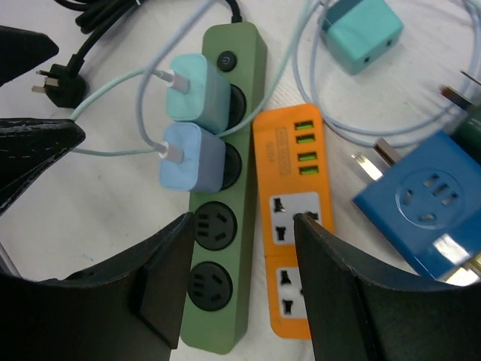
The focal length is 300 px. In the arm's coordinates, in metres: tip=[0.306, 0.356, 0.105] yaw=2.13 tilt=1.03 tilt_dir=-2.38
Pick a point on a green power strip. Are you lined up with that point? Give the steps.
Green power strip: at (214, 325)
Where the gripper would land if lowered vertically: (271, 220)
Gap right in the picture: about -0.045 m
Gap up in the picture: about -0.077 m
Picture right, in the arm's axes = (cos(yaw), sin(yaw)) = (cos(2.13), sin(2.13)) = (-0.531, 0.848)
Picture up, in the arm's axes = (-sin(yaw), cos(yaw)) = (-0.848, -0.531)
Move = gap right * picture right + gap up * picture up = -0.045 * (-0.531, 0.848) + (-0.077) * (-0.848, -0.531) = (0.089, 0.003) m
New position = tip + move = (0.306, 0.356) + (0.089, 0.003) = (0.395, 0.359) m
Distance to move = sqrt(0.089^2 + 0.003^2) = 0.089 m
Lined up (within 0.02 m)? 0.089 >= 0.02, so no
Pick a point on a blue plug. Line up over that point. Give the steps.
Blue plug: at (423, 204)
Where the gripper would land if lowered vertically: (271, 220)
Gap right in the picture: about 0.088 m
Gap up in the picture: about 0.007 m
Picture right, in the arm's axes = (cos(yaw), sin(yaw)) = (cos(2.13), sin(2.13)) = (-0.531, 0.848)
Picture up, in the arm's axes = (-sin(yaw), cos(yaw)) = (-0.848, -0.531)
Move = gap right * picture right + gap up * picture up = 0.088 * (-0.531, 0.848) + 0.007 * (-0.848, -0.531) = (-0.053, 0.071) m
New position = tip + move = (0.306, 0.356) + (-0.053, 0.071) = (0.253, 0.427) m
Distance to move = sqrt((-0.053)^2 + 0.071^2) = 0.089 m
Lined up already (within 0.02 m)? 0.089 >= 0.02, so no
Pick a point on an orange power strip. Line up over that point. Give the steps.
Orange power strip: at (291, 163)
Where the gripper would land if lowered vertically: (271, 220)
Gap right in the picture: about 0.014 m
Gap up in the picture: about 0.038 m
Picture right, in the arm's axes = (cos(yaw), sin(yaw)) = (cos(2.13), sin(2.13)) = (-0.531, 0.848)
Picture up, in the arm's axes = (-sin(yaw), cos(yaw)) = (-0.848, -0.531)
Move = gap right * picture right + gap up * picture up = 0.014 * (-0.531, 0.848) + 0.038 * (-0.848, -0.531) = (-0.040, -0.008) m
New position = tip + move = (0.306, 0.356) + (-0.040, -0.008) = (0.266, 0.348) m
Distance to move = sqrt((-0.040)^2 + (-0.008)^2) = 0.041 m
Lined up already (within 0.02 m)? 0.041 >= 0.02, so no
